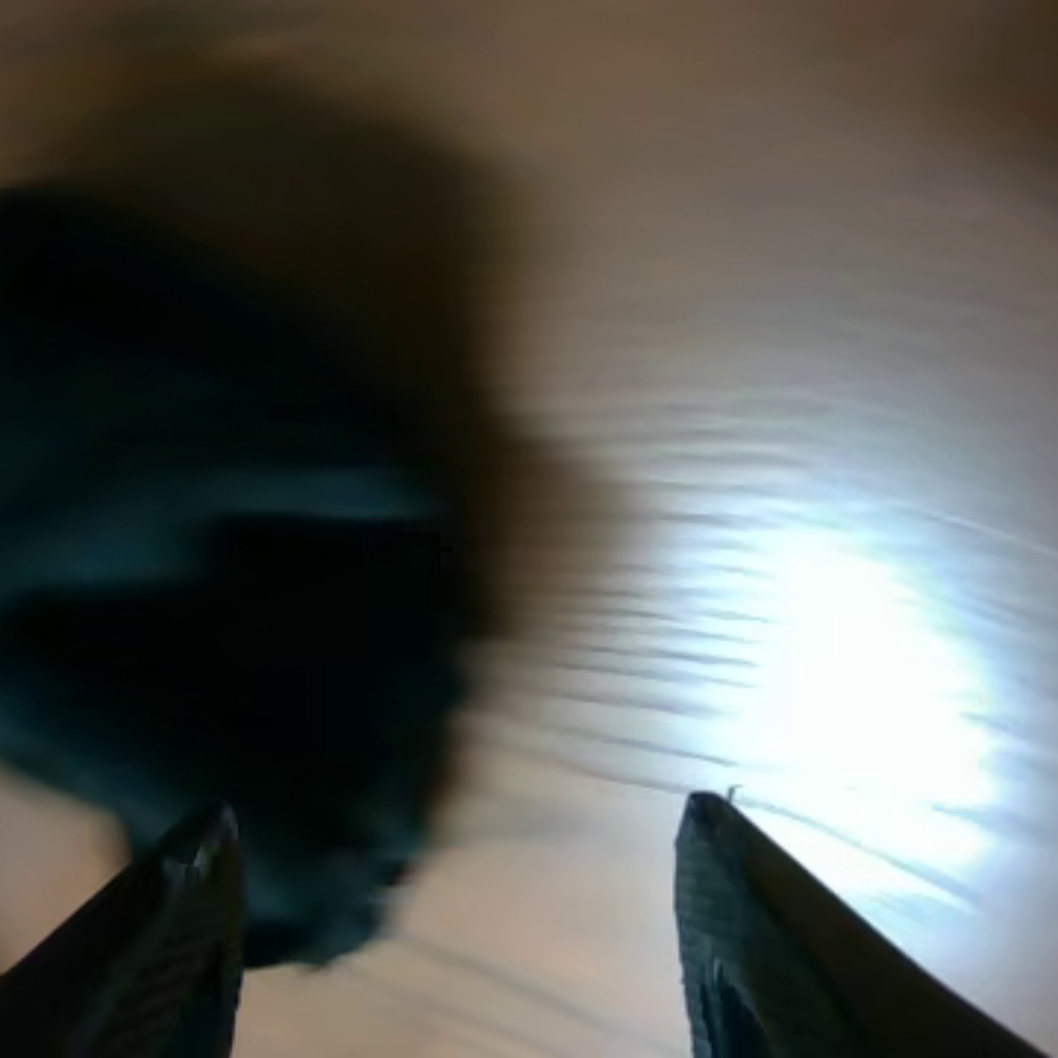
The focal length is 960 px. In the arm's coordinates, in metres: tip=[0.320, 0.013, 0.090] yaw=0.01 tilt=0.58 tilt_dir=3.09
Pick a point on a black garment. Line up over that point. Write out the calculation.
Black garment: at (151, 415)
Going straight down, the gripper lands at: (765, 532)
Error right in the picture ≈ -0.113 m
Error up in the picture ≈ 0.014 m
Picture right, in the arm's axes = (cos(yaw), sin(yaw)) = (cos(0.01), sin(0.01)) = (1.000, 0.010)
Picture up, in the arm's axes = (-sin(yaw), cos(yaw)) = (-0.010, 1.000)
Move = error right × picture right + error up × picture up = -0.113 × (1.000, 0.010) + 0.014 × (-0.010, 1.000) = (-0.113, 0.013) m
Target = tip + move = (0.320, 0.013) + (-0.113, 0.013) = (0.207, 0.026) m
Distance to move = √((-0.113)² + 0.013²) = 0.114 m
Lined up before the move (within 0.02 m)? 0.114 ≥ 0.02, so no
